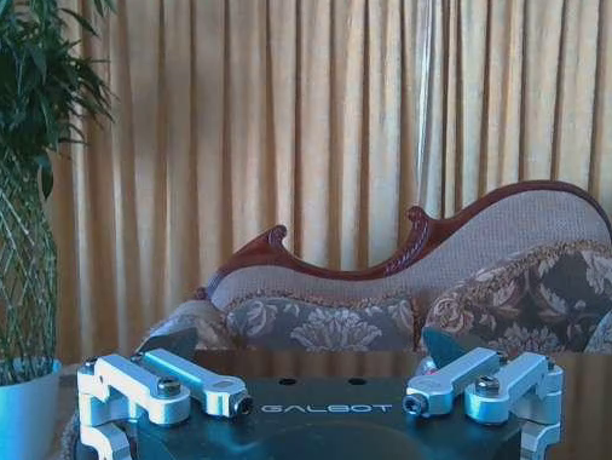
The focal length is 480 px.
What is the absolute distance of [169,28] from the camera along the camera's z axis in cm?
236.3

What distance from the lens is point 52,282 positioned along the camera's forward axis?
6.110 ft

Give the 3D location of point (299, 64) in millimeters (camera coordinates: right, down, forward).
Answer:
(-35, -834, 2398)

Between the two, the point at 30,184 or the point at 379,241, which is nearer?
the point at 30,184

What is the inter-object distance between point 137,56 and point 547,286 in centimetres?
212.3

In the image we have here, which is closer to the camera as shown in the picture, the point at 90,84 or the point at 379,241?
the point at 90,84

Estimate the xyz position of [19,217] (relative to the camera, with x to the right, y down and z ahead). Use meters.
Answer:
(-1.081, -0.048, 1.749)

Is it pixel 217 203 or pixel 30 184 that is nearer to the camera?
pixel 30 184

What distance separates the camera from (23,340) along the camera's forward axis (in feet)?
6.04

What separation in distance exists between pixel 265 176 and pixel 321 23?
81.1cm

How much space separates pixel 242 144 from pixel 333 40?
2.275 feet

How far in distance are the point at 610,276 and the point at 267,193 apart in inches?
59.81

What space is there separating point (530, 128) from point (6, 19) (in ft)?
7.82

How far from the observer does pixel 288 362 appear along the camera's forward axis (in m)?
0.73

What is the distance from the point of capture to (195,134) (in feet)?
7.97

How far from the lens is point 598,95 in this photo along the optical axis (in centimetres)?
248.7

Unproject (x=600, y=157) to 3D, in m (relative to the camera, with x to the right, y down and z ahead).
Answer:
(1.526, -0.374, 2.514)

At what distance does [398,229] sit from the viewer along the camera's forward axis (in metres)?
2.46

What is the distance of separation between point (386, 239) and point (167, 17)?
5.185 ft

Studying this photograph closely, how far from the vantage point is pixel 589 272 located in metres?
1.69

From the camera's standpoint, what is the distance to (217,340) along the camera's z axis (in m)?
1.58
